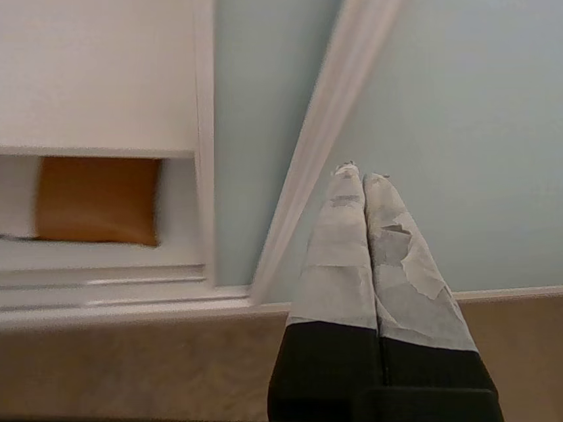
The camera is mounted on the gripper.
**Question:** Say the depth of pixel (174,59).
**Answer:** It's roughly 569 millimetres from the lens.

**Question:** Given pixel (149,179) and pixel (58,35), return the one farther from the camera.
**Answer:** Pixel (149,179) is deeper.

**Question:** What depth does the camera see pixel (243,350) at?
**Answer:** 964 millimetres or so.

